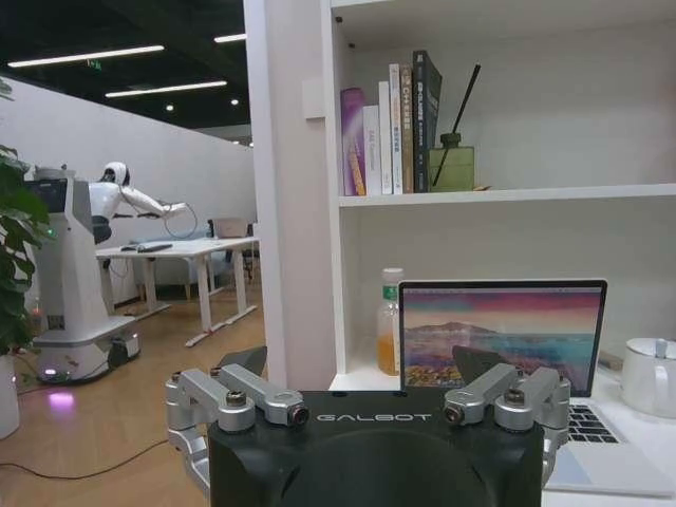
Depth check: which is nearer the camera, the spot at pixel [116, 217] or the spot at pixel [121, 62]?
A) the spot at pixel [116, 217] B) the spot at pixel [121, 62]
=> A)
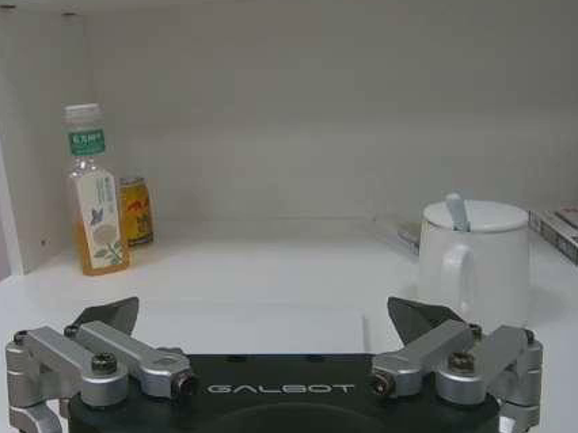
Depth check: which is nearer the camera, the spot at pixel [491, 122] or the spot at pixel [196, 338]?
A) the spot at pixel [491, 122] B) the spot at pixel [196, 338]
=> B)
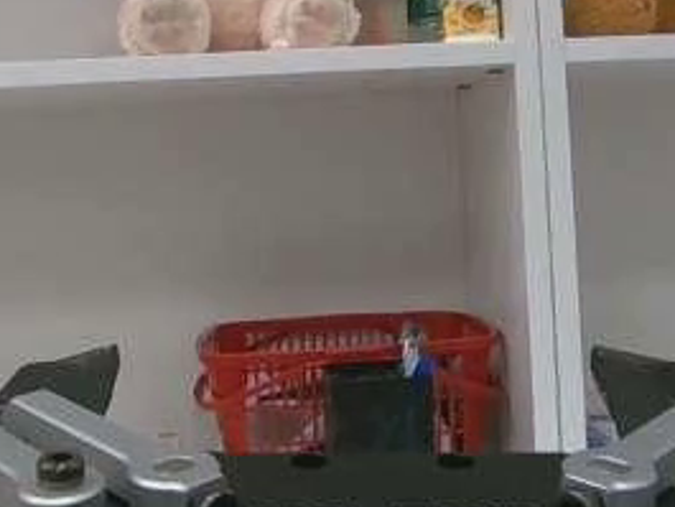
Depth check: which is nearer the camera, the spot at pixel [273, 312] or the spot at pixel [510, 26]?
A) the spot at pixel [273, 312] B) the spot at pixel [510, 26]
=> B)
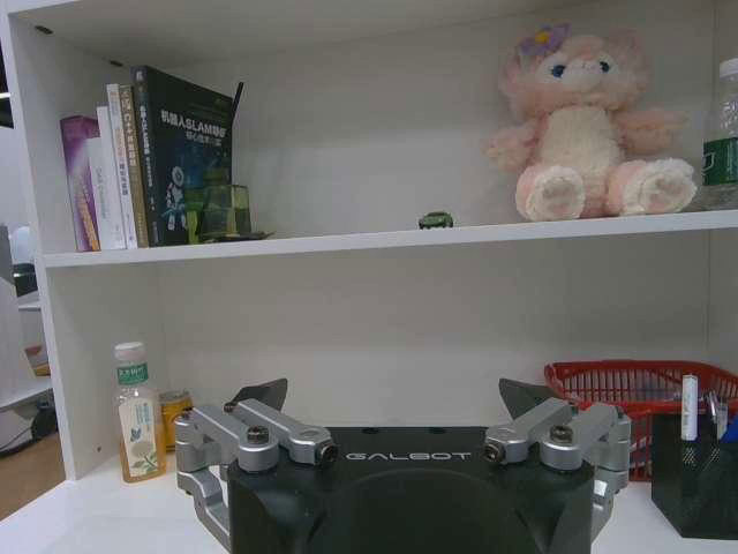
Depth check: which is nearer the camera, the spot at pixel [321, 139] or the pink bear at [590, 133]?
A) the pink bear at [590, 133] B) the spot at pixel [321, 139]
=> A)
